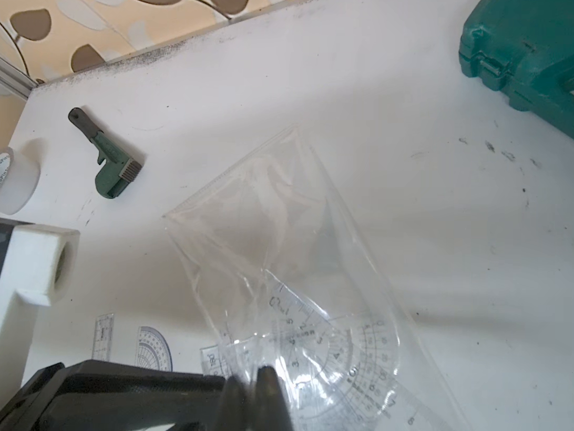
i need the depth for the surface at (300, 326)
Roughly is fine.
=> 12 inches
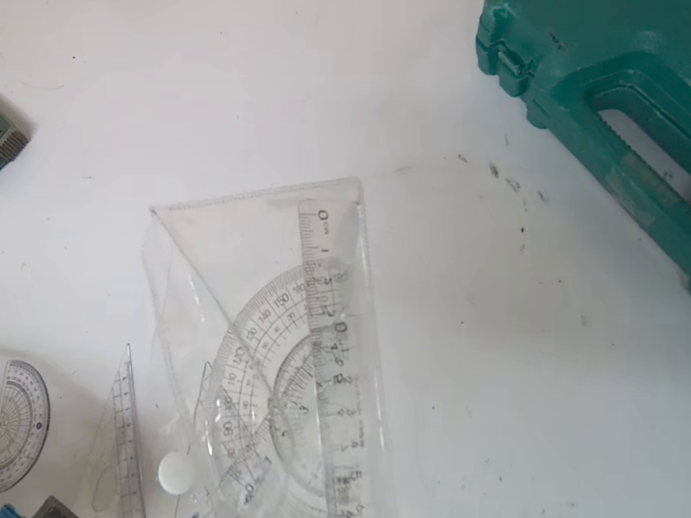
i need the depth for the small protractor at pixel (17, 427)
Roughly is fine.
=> 13 inches
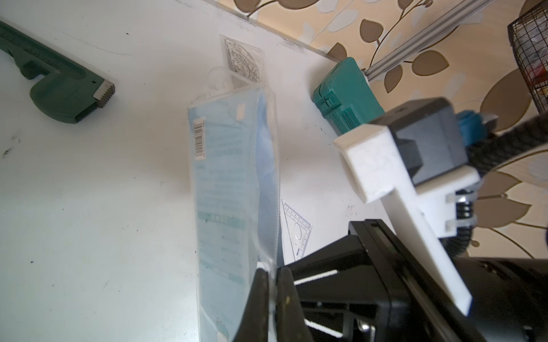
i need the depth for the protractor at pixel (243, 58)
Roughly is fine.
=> 15 inches
